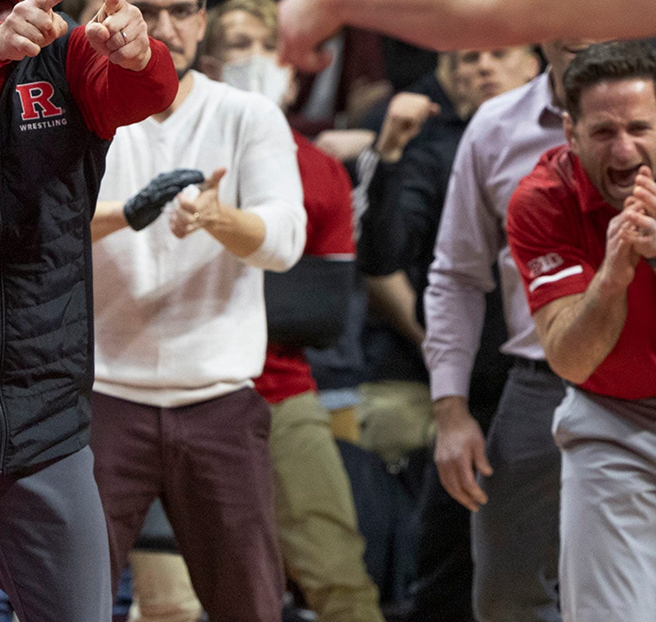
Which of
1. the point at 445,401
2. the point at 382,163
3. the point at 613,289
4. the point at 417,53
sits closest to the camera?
the point at 613,289

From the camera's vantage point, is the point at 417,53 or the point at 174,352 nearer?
the point at 174,352

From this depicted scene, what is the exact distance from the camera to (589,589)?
28.9 ft

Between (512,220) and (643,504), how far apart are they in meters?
0.69

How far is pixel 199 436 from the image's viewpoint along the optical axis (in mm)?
9538

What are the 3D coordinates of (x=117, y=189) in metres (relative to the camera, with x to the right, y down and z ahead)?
(-0.47, -0.27, 9.98)

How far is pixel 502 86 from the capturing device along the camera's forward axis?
12.1m

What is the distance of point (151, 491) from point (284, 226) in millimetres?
630

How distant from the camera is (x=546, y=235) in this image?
9.04 metres

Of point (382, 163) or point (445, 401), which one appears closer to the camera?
point (445, 401)

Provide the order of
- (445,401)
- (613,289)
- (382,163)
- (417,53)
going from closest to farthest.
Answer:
(613,289), (445,401), (382,163), (417,53)

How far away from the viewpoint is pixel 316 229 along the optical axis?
1186cm

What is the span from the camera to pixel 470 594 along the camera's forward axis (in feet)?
40.4

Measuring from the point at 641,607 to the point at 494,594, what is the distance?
1.40 metres

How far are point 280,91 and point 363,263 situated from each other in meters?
0.68

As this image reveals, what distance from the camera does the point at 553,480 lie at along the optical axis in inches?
397

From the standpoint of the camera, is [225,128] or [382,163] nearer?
[225,128]

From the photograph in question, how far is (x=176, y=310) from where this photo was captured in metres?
9.69

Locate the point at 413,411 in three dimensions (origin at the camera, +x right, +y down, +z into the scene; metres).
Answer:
(0.27, 0.32, 14.37)

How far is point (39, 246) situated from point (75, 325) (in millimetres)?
187

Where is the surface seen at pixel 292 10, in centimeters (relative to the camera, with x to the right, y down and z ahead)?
(-4, -33, 497)

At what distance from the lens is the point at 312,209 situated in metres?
11.7

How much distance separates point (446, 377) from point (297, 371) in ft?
5.03
